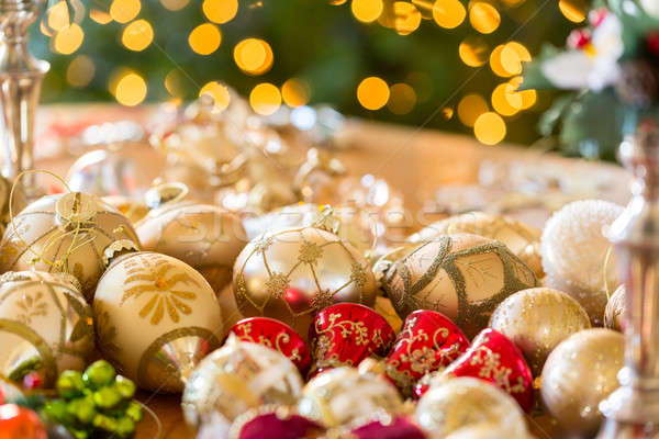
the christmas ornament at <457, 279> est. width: 5.6 centimetres
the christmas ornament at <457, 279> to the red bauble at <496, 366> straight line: 8.3 centimetres
